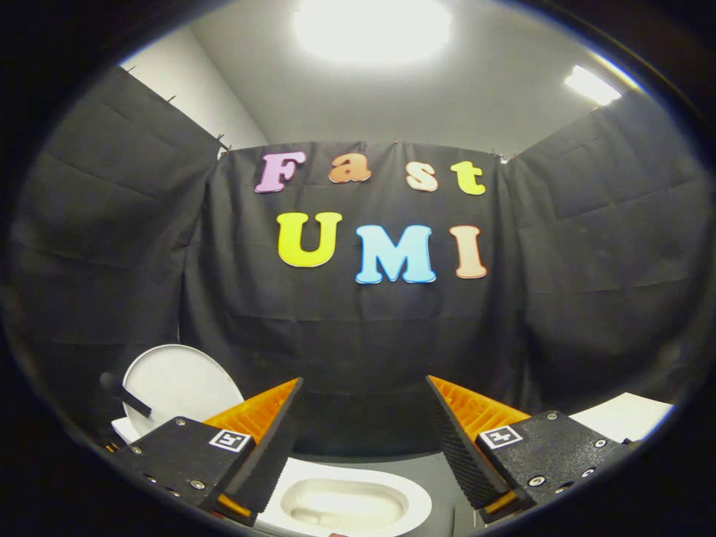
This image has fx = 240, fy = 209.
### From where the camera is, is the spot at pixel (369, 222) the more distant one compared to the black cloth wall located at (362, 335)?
Yes.

